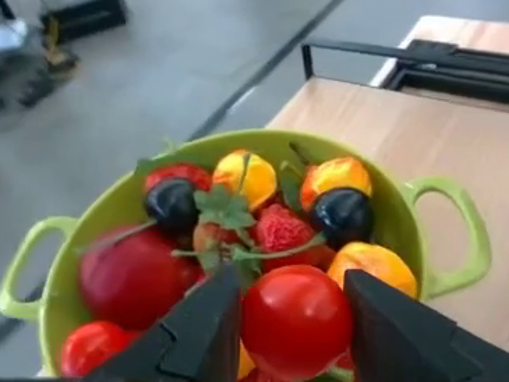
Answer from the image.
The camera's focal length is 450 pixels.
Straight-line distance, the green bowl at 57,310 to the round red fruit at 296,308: 0.124 m.
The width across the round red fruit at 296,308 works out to 0.023 m.
